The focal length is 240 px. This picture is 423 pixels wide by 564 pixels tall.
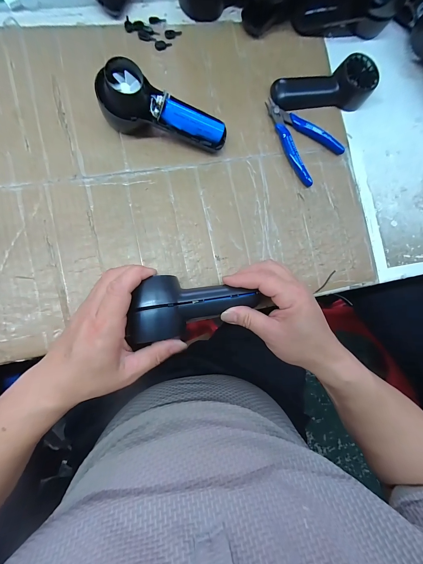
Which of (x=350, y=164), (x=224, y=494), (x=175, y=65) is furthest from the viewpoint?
(x=350, y=164)

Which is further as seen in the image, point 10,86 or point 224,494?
point 10,86

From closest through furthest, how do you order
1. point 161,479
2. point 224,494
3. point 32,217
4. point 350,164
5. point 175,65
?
point 224,494 → point 161,479 → point 32,217 → point 175,65 → point 350,164

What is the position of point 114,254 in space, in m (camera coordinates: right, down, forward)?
(-0.116, -0.033, 0.285)

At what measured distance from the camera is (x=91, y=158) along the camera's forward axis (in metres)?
0.29

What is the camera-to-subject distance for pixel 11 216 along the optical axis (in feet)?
0.88

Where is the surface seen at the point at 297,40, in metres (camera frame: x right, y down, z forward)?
(0.125, -0.353, 0.347)

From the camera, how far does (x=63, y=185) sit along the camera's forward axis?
0.28m

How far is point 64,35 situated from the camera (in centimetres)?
29.4

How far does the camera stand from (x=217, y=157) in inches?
12.36

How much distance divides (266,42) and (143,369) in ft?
1.52

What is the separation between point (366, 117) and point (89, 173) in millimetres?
407

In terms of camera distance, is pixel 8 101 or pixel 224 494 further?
pixel 8 101

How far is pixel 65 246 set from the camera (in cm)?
27.7

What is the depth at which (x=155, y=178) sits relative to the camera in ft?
0.98

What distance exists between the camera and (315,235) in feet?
1.08

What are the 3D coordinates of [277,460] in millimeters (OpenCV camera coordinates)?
(69, 186, 248)

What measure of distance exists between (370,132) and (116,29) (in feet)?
1.24

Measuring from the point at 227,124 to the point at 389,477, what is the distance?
471 millimetres

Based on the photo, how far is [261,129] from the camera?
12.90 inches

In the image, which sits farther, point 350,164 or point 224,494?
point 350,164

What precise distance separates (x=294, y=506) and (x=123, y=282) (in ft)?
0.77

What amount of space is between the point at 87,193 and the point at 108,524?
0.32m
